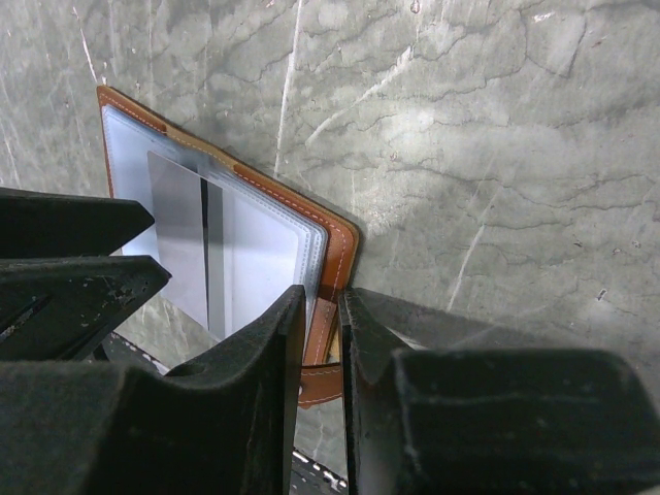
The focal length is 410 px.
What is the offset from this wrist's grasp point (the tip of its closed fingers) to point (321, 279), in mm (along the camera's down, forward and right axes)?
(-4, 0, -3)

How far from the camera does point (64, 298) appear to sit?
0.439ft

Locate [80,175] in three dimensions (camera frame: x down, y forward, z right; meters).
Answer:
(-0.045, 0.260, -0.166)

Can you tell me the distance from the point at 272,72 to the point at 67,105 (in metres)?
0.171

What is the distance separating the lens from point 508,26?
0.089m

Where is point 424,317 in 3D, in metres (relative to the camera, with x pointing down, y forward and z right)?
(0.024, 0.134, 0.029)

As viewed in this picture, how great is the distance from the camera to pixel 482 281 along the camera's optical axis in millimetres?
117

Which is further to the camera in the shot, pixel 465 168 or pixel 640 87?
pixel 465 168

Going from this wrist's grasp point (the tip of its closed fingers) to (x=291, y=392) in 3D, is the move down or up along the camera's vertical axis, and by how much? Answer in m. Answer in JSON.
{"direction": "down", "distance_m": 0.022}

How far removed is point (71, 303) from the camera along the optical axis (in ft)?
0.445

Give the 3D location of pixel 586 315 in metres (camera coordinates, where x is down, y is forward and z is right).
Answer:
(0.018, 0.103, 0.063)

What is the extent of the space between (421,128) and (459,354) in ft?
0.286

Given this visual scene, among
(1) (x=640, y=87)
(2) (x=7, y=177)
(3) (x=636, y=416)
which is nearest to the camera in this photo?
(3) (x=636, y=416)

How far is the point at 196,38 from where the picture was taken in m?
0.149

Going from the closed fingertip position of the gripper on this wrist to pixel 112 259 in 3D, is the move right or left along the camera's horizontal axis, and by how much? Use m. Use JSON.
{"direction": "left", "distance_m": 0.075}

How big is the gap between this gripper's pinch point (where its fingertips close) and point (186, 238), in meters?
0.082

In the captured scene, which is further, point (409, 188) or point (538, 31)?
point (409, 188)

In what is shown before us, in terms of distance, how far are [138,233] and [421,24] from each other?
159 mm

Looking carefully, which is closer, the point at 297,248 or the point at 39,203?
the point at 297,248

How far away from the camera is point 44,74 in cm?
23.7

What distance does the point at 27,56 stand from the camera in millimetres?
241

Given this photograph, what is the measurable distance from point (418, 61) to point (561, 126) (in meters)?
0.038

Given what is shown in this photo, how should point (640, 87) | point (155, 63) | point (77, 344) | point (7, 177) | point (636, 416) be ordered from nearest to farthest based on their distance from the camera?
point (636, 416), point (640, 87), point (77, 344), point (155, 63), point (7, 177)

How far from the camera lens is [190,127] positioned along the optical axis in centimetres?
17.2

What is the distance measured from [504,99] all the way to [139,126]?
6.30 inches

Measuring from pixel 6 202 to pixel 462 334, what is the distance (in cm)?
18.5

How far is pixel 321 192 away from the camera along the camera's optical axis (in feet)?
0.462
